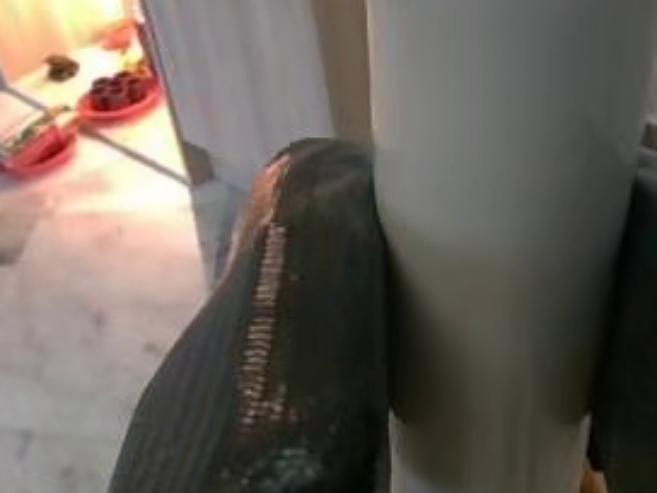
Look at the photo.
What's the z-distance of the cream broom handle @ (513,30) from the camera? Answer: 63 millimetres
camera to the spot at (399,44) distance pls Answer: 68 millimetres
Is the separation between the spot at (564,218) and the camera under 50 millimetres? Reply YES or NO. Answer: NO
What depth does the camera see the spot at (650,51) at? Answer: 69 millimetres
